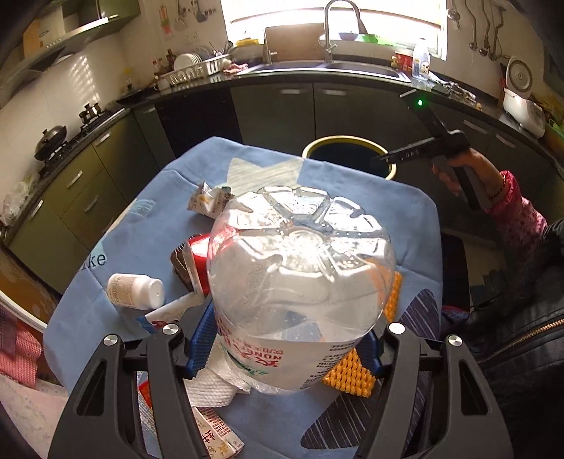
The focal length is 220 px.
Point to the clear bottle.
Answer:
[300, 282]

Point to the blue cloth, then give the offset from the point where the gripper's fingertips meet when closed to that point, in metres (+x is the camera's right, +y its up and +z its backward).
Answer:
[148, 230], offset (-0.233, 0.040, -0.207)

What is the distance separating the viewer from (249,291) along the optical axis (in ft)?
0.239

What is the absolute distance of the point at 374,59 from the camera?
2.896 ft

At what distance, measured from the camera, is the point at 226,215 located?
0.091 metres

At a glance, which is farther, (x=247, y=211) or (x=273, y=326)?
(x=247, y=211)

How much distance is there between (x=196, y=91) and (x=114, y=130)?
2.262 ft

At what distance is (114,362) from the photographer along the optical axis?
0.170ft

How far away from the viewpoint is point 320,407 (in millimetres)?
165

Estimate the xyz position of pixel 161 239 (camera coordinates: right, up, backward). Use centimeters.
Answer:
(-19.7, -1.1, -32.7)

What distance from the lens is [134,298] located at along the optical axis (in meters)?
0.223

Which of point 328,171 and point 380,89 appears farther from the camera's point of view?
point 380,89

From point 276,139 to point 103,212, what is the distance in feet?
4.037

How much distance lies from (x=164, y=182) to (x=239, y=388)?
1.318ft

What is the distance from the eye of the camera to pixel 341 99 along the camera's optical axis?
74.4 cm

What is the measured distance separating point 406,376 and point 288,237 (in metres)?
0.067

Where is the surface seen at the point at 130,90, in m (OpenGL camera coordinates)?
(-1.161, 1.107, -1.109)

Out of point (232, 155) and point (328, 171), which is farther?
point (232, 155)

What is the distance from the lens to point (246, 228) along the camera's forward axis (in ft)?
0.277
